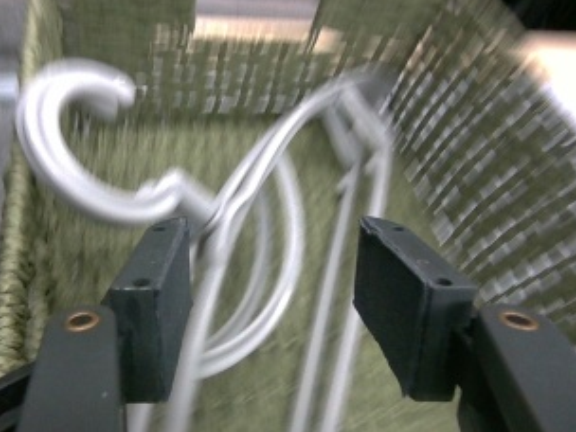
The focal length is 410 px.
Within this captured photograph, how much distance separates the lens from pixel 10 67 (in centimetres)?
112.8

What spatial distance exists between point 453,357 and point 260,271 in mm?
176

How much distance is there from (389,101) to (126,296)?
1.050 feet

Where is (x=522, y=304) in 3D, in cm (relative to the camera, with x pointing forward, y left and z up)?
(25.1, -13.4, -5.1)

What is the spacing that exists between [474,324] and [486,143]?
226 millimetres

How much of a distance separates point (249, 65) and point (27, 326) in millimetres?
233

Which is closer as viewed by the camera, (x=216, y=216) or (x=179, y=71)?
(x=216, y=216)

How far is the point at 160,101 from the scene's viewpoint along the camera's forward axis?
0.289 m

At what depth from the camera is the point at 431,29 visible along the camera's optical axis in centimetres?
30.2

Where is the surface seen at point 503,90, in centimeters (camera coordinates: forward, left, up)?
(25.5, -12.5, 7.4)

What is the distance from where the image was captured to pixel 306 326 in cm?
24.3

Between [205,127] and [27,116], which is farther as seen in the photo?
[205,127]

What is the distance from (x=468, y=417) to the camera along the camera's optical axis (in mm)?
71

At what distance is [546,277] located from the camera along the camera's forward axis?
23.8 cm

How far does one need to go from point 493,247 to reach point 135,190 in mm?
227

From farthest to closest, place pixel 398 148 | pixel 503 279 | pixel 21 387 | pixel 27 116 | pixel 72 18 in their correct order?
pixel 398 148, pixel 503 279, pixel 72 18, pixel 27 116, pixel 21 387

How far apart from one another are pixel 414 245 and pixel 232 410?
0.522ft

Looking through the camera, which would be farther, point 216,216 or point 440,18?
point 440,18

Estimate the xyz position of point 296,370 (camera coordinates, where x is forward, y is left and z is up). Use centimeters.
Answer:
(22.8, -0.4, -8.5)

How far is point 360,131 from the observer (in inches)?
11.71

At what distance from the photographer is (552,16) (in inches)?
55.50

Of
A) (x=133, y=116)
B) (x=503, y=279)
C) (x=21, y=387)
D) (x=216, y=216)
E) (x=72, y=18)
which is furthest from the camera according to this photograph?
(x=133, y=116)

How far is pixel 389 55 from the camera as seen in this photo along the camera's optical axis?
318 millimetres
